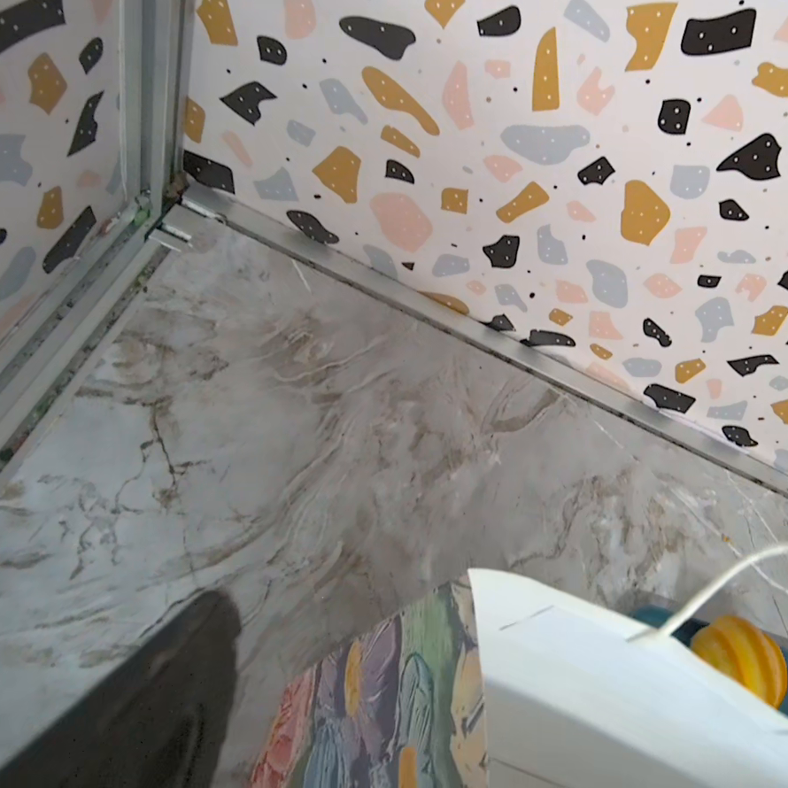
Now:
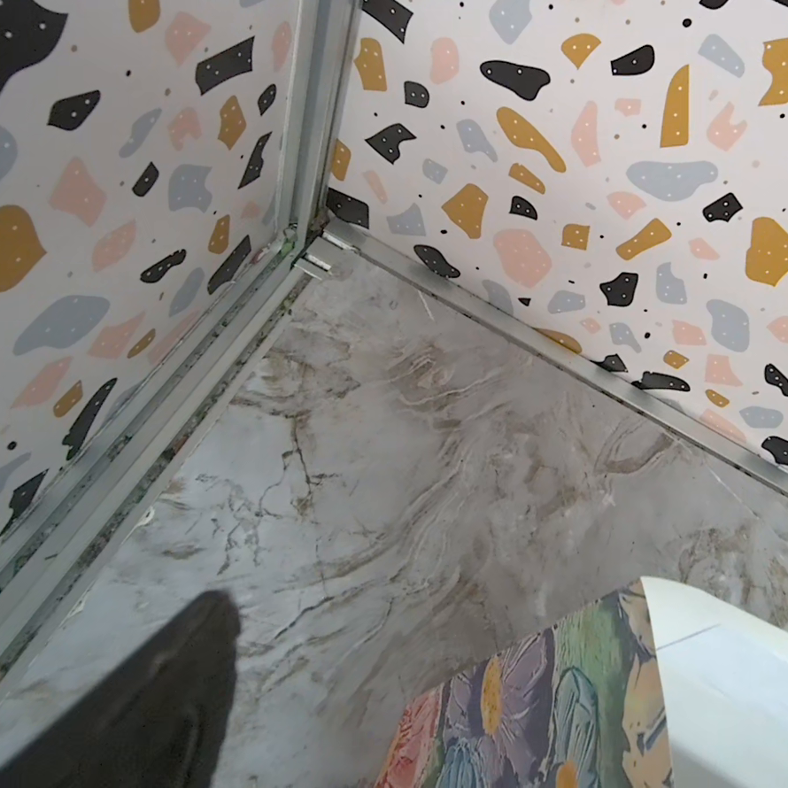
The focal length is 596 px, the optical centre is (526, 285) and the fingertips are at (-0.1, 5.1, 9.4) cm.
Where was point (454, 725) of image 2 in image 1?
[323, 705]
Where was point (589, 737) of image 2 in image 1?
[425, 720]
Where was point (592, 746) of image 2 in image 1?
[428, 729]
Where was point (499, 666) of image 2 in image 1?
[360, 649]
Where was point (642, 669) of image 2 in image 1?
[467, 658]
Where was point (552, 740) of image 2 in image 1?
[397, 723]
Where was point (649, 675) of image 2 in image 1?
[472, 664]
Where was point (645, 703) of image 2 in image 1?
[468, 690]
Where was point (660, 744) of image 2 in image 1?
[479, 728]
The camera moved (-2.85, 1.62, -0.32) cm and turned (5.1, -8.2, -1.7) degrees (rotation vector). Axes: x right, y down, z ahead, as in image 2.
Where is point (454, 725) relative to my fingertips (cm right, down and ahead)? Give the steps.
Match in image 1: (323, 705)
Lens distortion: small
Corrected for the turn = (323, 705) rotated by (-5.1, 8.2, 1.7) degrees = (391, 765)
Shift in x = 391 - 454 = -63 px
Pixels from centre = 391 - 526 = -135 px
Depth = (focal length · move right - pixels from centre · move ahead) / shift = (596 · (-2.85) - (-135) · (-0.32)) / (-63) = (-1698.6 - 43.2) / (-63) = -1741.8 / (-63) = 27.6 cm
Right of the camera ≈ -3.3 cm
Down from the camera ≈ 19.0 cm
Offset = (right, down, depth) - fingertips = (-3.3, 19.0, 27.6) - (-0.1, 5.1, 9.4) = (-3.2, 13.9, 18.2) cm
If I closed now, would that point be between the fingertips? no
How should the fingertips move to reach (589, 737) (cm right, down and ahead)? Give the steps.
Match in image 1: (425, 720)
Lens distortion: small
Corrected for the turn = (425, 720) rotated by (-5.1, 8.2, 1.7) degrees = (493, 797)
Shift in x = 493 - 589 = -96 px
Pixels from centre = 493 - 526 = -33 px
Depth = (focal length · move right - pixels from centre · move ahead) / shift = (596 · (-2.85) - (-33) · (-0.32)) / (-96) = (-1698.6 - 10.56) / (-96) = -1709.16 / (-96) = 17.8 cm
Right of the camera ≈ 1.9 cm
Down from the camera ≈ 12.6 cm
Offset = (right, down, depth) - fingertips = (1.9, 12.6, 17.8) - (-0.1, 5.1, 9.4) = (2.0, 7.5, 8.4) cm
If I closed now, would that point be between the fingertips? no
